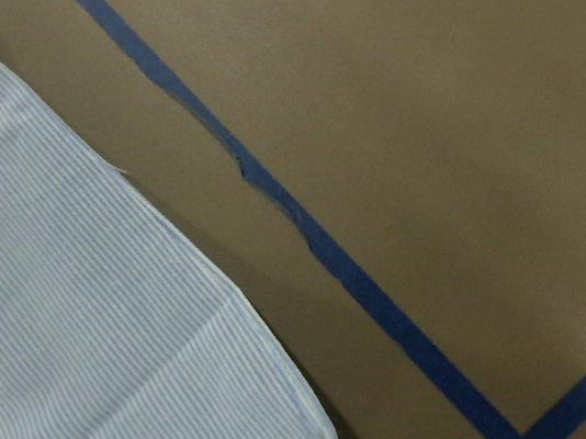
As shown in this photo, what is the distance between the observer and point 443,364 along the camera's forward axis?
18.3cm

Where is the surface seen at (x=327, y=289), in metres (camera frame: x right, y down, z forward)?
(0.013, 0.027, 0.195)

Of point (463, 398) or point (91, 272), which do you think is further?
point (91, 272)

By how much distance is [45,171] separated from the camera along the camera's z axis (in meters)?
0.226

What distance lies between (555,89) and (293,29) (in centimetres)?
10.6

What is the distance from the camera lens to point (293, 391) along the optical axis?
0.608ft

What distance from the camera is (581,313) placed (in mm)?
176

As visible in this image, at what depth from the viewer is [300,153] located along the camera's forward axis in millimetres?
206

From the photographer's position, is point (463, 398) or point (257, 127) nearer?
point (463, 398)

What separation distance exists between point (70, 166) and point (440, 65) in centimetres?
16.3

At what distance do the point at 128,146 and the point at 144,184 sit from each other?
0.019 meters

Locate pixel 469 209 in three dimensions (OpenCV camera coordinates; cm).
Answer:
(6.6, -0.4, 18.9)

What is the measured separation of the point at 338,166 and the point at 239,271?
0.058 metres

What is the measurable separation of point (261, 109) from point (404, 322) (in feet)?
0.337

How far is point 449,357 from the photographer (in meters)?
0.183

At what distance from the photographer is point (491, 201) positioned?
0.188m

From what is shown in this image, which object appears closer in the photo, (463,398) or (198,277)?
(463,398)

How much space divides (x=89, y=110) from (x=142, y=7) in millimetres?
54

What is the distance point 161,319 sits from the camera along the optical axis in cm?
20.3

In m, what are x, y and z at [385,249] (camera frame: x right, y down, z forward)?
(0.035, 0.011, 0.193)

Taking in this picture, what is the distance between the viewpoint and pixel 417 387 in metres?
0.183
